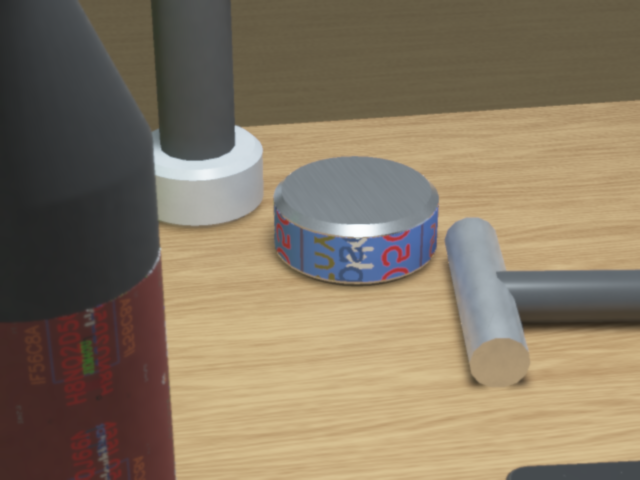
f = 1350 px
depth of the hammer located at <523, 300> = 630 mm
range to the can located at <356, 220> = 663 mm
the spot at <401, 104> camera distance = 2826 mm
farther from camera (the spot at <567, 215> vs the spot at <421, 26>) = the spot at <421, 26>
